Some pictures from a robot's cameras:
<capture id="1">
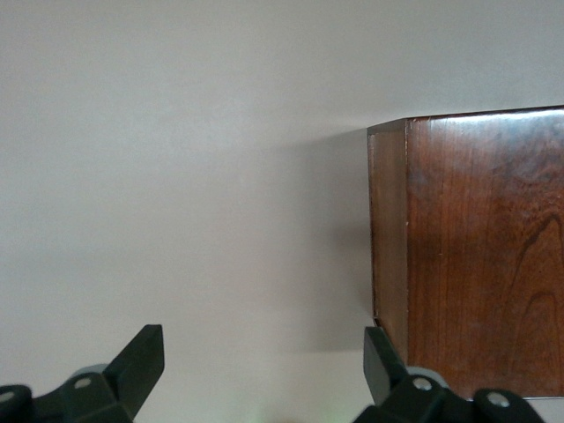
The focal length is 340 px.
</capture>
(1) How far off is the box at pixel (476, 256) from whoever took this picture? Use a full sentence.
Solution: The estimated depth of the box at pixel (476, 256) from the camera is 38.3 centimetres.
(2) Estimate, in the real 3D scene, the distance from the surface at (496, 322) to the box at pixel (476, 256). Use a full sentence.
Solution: From the surface at (496, 322) to the box at pixel (476, 256) it is 8.8 centimetres.
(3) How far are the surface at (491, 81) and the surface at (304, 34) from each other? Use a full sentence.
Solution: Measured in 3D, the distance from the surface at (491, 81) to the surface at (304, 34) is 31.0 centimetres.
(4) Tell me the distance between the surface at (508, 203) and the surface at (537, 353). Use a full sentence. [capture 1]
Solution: The real-world distance between the surface at (508, 203) and the surface at (537, 353) is approximately 19.0 centimetres.
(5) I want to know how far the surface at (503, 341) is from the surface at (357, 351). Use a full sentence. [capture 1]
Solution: The surface at (503, 341) and the surface at (357, 351) sit about 29.5 centimetres from each other.
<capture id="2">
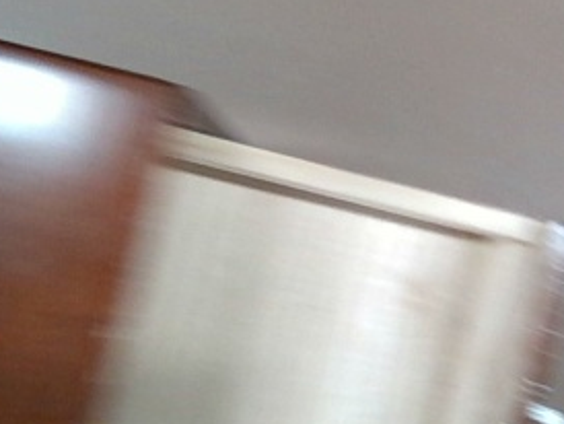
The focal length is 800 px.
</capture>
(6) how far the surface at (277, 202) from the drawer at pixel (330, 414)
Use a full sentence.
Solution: Going straight from the surface at (277, 202) to the drawer at pixel (330, 414) covers 9.8 centimetres.
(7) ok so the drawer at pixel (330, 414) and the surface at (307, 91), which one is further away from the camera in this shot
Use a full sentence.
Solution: Measured from the camera, the farther of the drawer at pixel (330, 414) and the surface at (307, 91) is the surface at (307, 91).
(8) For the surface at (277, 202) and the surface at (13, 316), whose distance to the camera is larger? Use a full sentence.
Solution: Between the surface at (277, 202) and the surface at (13, 316), the greater distance from the camera belongs to the surface at (277, 202).
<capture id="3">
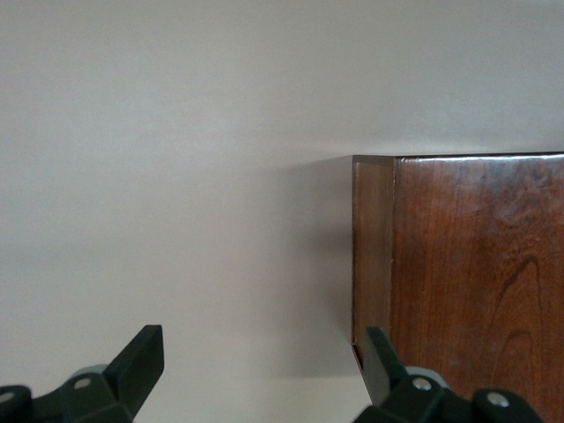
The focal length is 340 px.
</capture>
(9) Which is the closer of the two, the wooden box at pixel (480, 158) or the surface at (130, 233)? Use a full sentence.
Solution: Between the wooden box at pixel (480, 158) and the surface at (130, 233), the one closer to the camera is the wooden box at pixel (480, 158).
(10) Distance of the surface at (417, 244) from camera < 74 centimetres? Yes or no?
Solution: Yes
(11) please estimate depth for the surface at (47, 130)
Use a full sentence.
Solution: The depth of the surface at (47, 130) is 55.7 centimetres.
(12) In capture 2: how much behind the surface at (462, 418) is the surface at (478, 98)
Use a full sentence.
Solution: With the surface at (462, 418) set to zero depth, the surface at (478, 98) sits at 14.0 centimetres.
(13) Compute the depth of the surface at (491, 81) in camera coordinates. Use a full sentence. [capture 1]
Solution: The surface at (491, 81) appears at a camera distance of 54.3 centimetres.
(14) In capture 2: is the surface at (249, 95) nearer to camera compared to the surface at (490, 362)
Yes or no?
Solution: No
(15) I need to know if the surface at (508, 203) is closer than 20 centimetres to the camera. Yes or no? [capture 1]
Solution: No
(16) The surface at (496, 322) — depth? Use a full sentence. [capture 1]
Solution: The surface at (496, 322) appears at a camera distance of 39.8 centimetres.
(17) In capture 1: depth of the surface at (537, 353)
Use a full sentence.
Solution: From where the picture was taken, the surface at (537, 353) is about 40.3 centimetres away.
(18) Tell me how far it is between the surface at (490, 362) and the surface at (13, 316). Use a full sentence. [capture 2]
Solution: The Euclidean distance from the surface at (490, 362) to the surface at (13, 316) measures 19.0 centimetres.
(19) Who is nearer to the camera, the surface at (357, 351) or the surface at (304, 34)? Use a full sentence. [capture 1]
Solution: In the comparison between the surface at (357, 351) and the surface at (304, 34), the closer to the camera is the surface at (304, 34).
